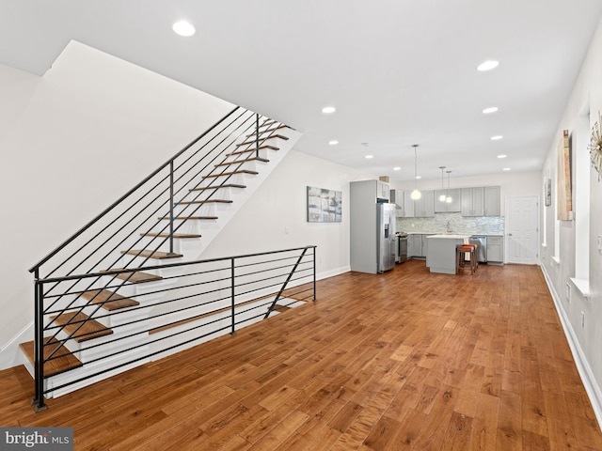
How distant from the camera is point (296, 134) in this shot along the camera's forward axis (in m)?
4.72

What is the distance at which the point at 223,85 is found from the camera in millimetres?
3148

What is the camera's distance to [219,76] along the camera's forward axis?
2.97 meters

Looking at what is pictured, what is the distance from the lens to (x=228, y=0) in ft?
6.30

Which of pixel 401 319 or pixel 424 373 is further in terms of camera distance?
pixel 401 319

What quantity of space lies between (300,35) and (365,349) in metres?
2.90

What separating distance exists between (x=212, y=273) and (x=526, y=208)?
9006 millimetres

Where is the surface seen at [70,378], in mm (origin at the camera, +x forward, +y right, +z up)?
(2322, -1813, -1200)

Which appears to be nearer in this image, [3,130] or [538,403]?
[538,403]

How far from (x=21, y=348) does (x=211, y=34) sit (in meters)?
3.17

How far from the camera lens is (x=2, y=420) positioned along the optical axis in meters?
1.97

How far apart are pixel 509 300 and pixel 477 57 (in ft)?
13.0

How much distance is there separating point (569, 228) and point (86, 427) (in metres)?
4.73

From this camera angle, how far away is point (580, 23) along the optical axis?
2.16m

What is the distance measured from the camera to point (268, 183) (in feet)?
17.5

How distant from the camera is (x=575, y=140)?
2.99 meters

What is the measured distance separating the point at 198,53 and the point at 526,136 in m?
5.35

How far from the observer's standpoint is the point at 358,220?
24.5 feet

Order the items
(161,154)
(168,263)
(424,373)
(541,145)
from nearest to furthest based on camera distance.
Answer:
(424,373) → (168,263) → (161,154) → (541,145)

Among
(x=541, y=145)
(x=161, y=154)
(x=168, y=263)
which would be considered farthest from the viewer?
(x=541, y=145)

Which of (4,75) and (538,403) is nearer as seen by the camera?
(538,403)

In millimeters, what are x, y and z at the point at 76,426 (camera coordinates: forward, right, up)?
(1892, -1435, -1284)

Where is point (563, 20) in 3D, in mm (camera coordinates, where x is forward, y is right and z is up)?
(2119, 1883, 1472)
